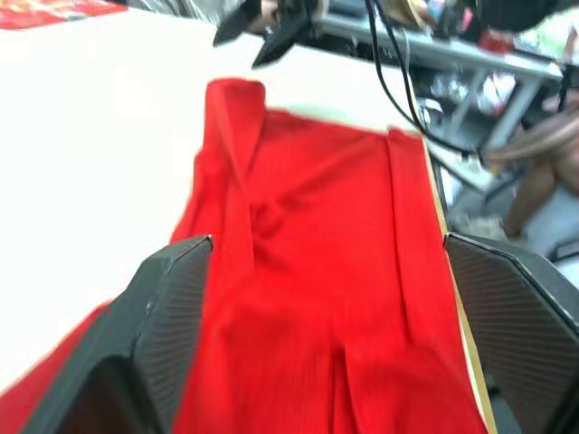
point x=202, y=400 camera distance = 163 millimetres
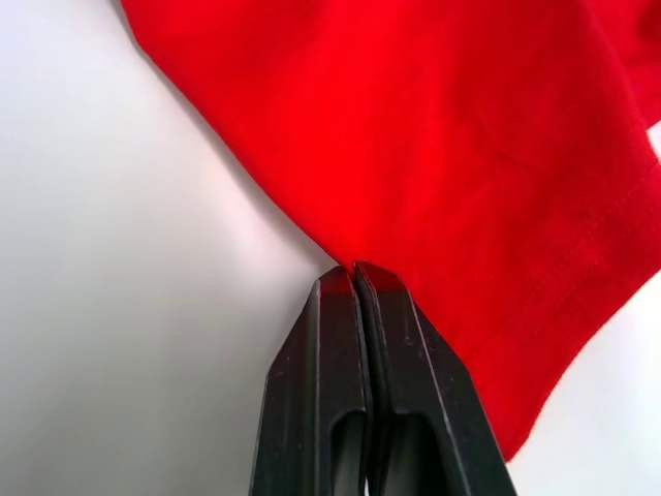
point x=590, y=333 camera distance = 93 millimetres
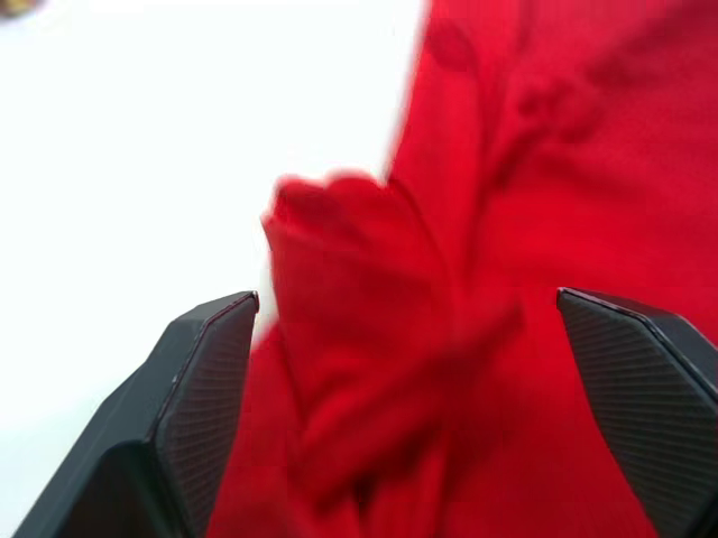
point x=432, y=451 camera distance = 110 millimetres
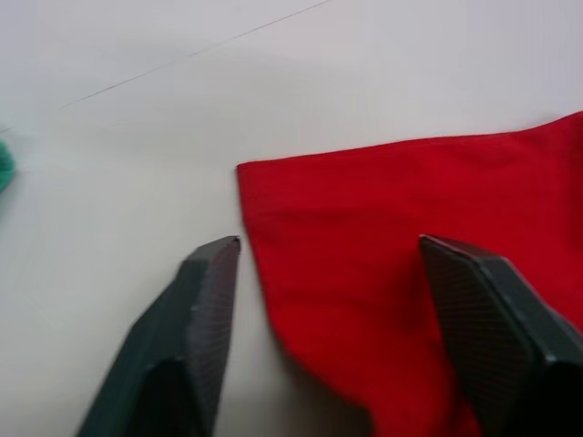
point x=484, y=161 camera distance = 123 millimetres
